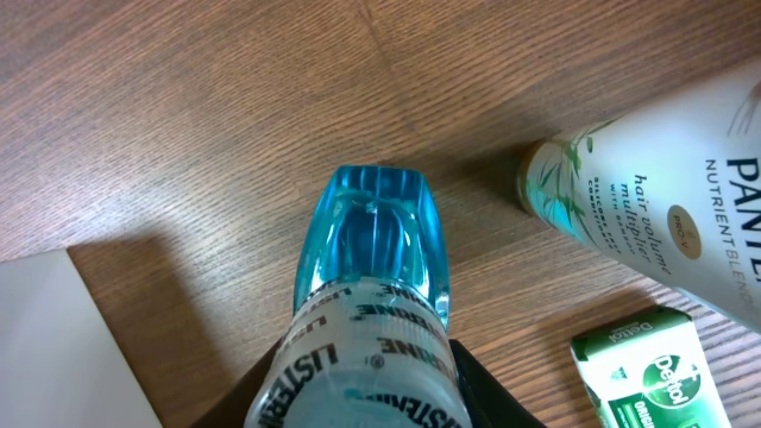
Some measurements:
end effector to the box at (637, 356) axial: 72 millimetres.
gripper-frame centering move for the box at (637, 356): 129 millimetres to the right, then 72 millimetres down.
